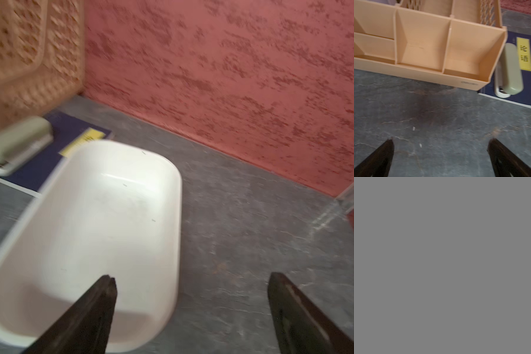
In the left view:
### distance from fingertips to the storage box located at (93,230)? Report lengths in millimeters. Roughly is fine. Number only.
231

